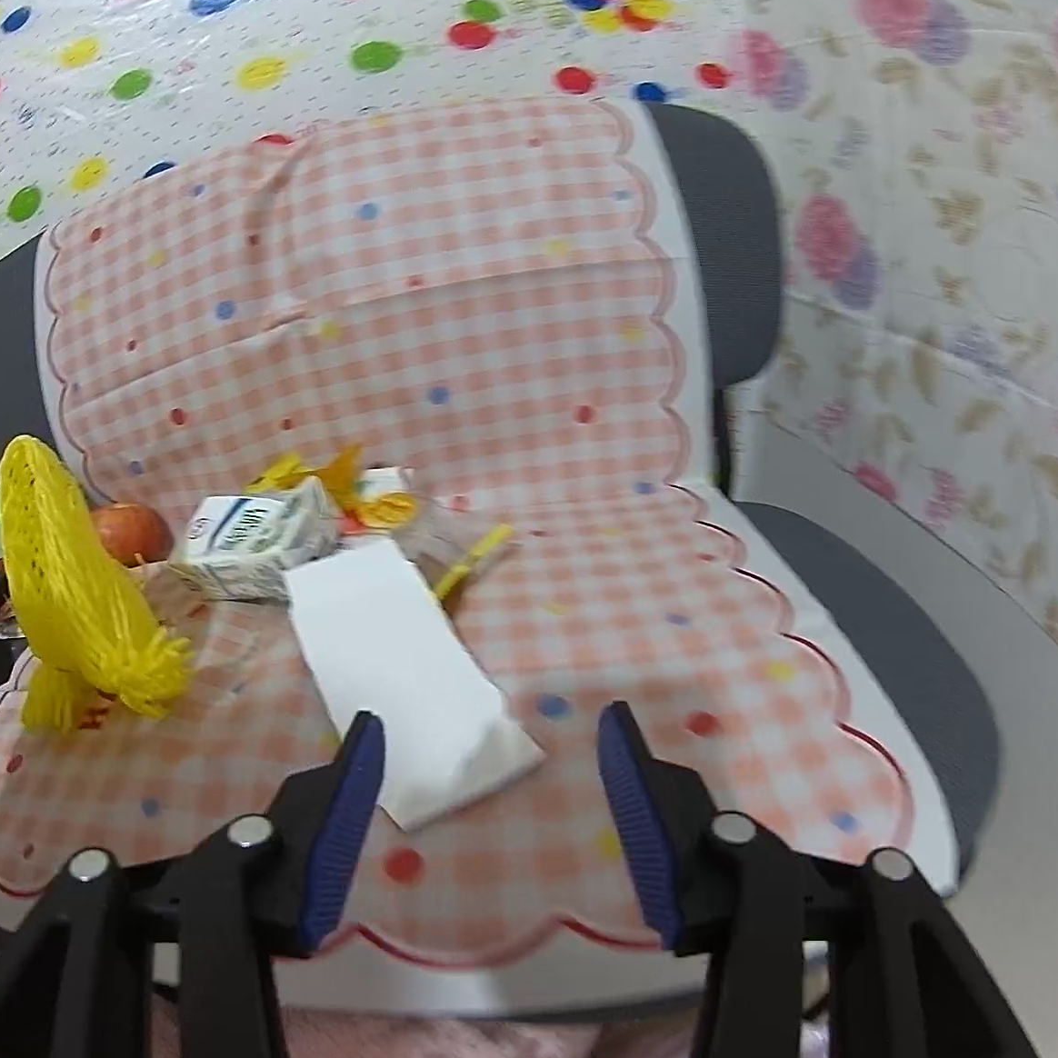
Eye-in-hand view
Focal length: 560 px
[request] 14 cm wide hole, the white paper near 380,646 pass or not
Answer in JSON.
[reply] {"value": true}
